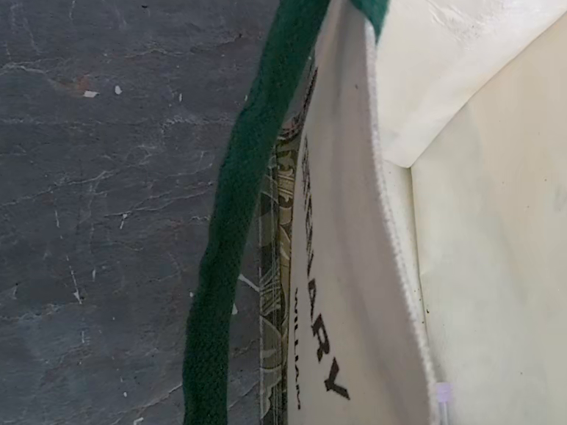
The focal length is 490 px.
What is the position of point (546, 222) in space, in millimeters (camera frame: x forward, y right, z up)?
(220, 130, -4)

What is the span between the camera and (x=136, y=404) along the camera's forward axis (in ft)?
0.929

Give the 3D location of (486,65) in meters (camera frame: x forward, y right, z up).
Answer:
(0.216, 0.094, 0.064)

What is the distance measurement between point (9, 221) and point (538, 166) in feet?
0.894

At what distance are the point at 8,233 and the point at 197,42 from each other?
15.3 centimetres

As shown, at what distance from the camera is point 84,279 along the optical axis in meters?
0.301

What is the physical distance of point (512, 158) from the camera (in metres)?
0.232

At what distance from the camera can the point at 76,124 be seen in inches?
12.95

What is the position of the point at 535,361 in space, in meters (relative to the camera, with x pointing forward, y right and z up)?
(0.233, 0.132, -0.074)

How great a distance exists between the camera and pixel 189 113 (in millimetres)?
343

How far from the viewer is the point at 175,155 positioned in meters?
0.332

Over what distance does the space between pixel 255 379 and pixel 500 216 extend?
163 millimetres

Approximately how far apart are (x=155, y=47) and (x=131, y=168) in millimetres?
79

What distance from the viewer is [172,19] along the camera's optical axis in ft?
1.189

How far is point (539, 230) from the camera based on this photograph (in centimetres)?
22.5

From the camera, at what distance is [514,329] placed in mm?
245
